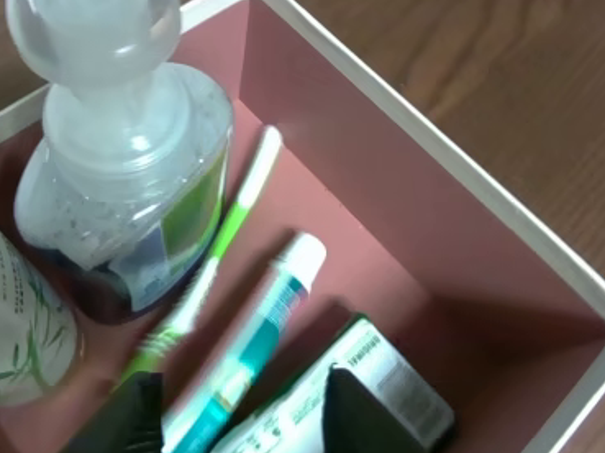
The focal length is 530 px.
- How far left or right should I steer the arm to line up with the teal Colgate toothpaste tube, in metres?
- Left by 0.014 metres
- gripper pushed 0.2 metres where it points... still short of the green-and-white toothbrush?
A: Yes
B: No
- B
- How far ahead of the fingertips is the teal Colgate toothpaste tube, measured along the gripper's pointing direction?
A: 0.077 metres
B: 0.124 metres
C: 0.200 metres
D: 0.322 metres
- A
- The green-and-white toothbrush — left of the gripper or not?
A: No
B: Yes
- B
